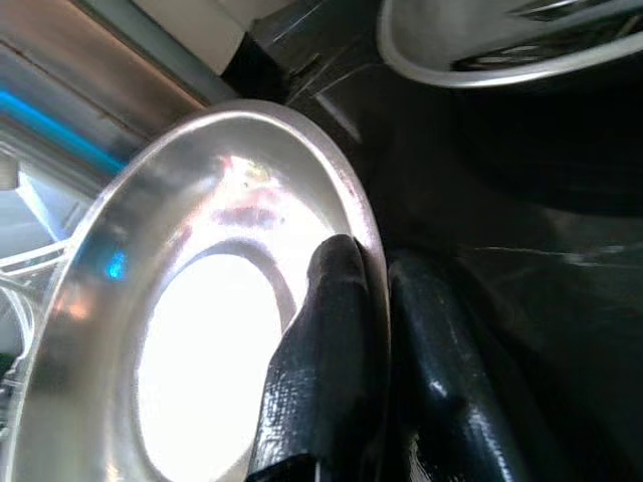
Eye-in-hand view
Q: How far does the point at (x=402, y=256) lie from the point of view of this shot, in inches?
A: 3.3 inches.
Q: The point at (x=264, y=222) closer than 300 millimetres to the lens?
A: Yep.
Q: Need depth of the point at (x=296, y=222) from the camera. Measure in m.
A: 0.145 metres.
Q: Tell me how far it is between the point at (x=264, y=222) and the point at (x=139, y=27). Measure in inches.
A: 5.7 inches.
